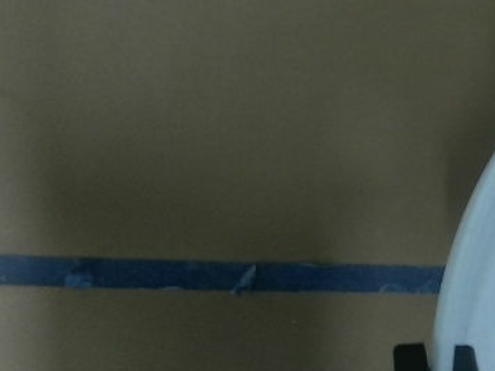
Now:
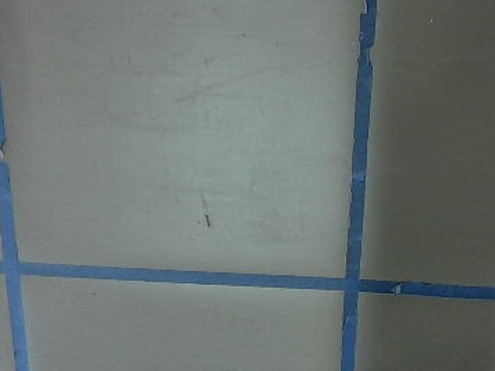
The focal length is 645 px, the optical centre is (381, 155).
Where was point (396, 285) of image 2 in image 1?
out of view
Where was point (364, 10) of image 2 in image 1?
out of view
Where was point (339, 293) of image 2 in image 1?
out of view
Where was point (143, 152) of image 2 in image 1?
out of view
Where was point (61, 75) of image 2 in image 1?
out of view
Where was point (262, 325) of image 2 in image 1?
out of view
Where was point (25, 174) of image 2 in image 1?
out of view
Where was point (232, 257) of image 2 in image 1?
out of view
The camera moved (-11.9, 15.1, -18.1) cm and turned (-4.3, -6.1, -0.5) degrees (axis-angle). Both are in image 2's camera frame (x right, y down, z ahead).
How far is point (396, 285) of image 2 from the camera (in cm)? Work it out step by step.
Same point in image 1: out of view, so can't triangulate
Depth: about 46.5 cm
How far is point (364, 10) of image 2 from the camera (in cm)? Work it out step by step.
Same point in image 1: out of view, so can't triangulate
Depth: about 40.7 cm
